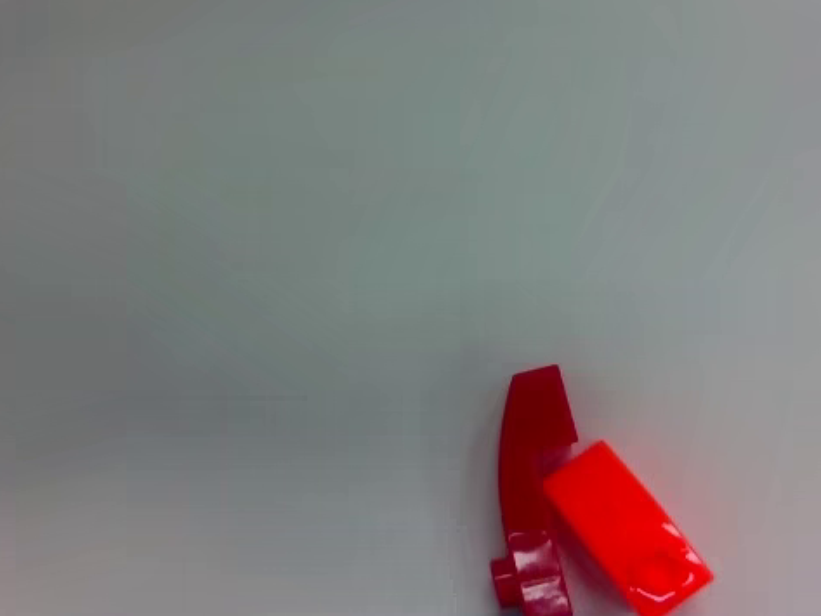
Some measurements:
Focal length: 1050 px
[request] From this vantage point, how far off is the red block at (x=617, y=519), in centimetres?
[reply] It's about 20.4 centimetres away.
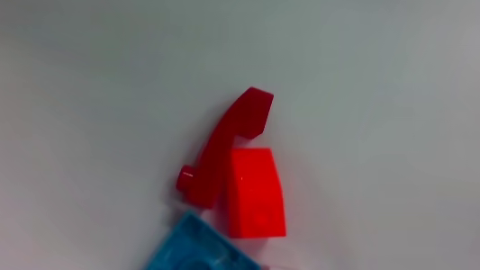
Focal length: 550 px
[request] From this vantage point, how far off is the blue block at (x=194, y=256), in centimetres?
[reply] It's about 18.9 centimetres away.
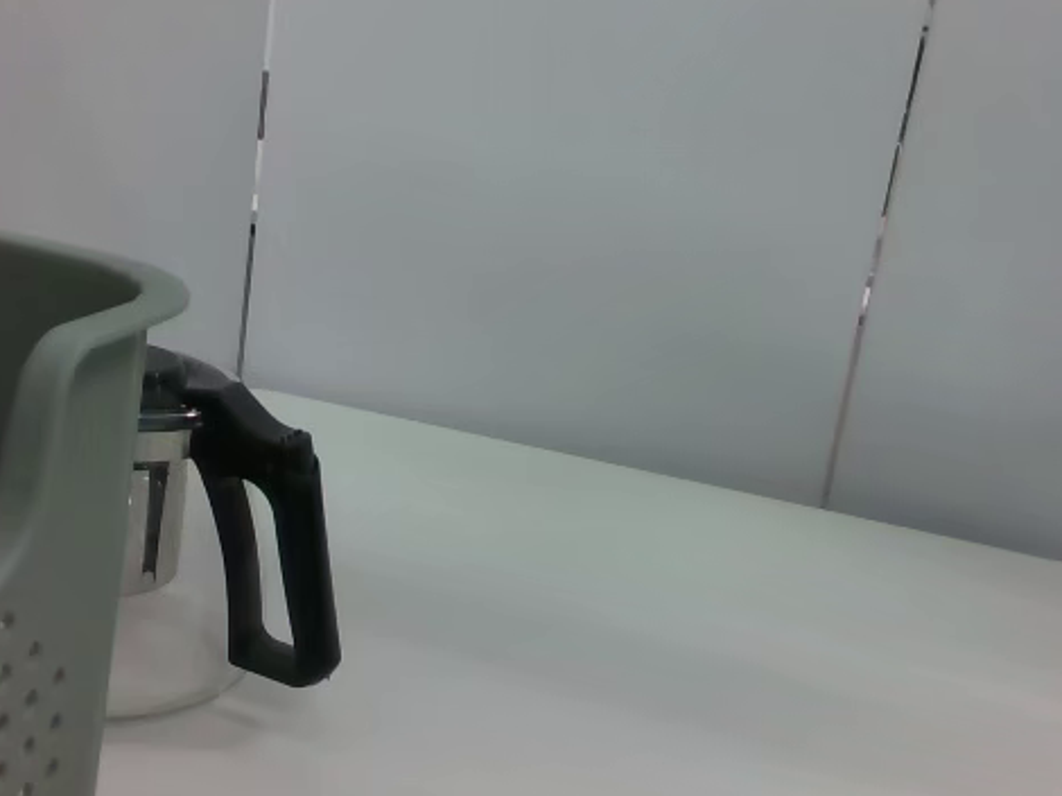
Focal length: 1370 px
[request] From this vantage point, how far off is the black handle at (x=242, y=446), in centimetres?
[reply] It's about 47.5 centimetres away.
